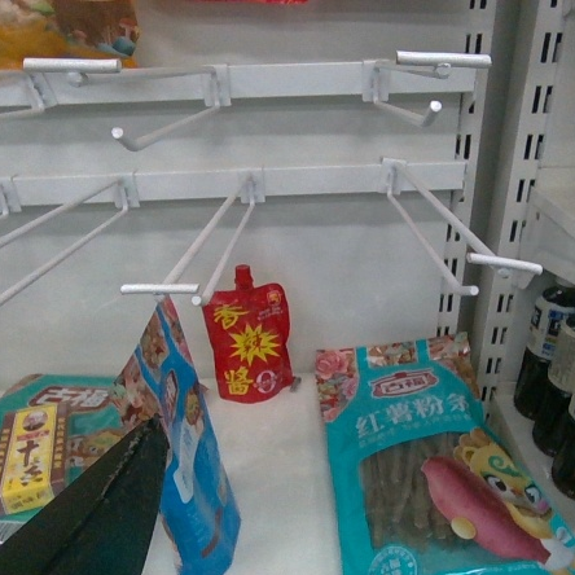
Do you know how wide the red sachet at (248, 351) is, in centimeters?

9.3

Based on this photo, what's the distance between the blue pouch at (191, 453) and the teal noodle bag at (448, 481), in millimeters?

225

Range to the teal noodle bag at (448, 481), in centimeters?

46.3

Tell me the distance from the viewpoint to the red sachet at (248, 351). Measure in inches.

24.2

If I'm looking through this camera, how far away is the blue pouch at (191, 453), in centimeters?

40.8

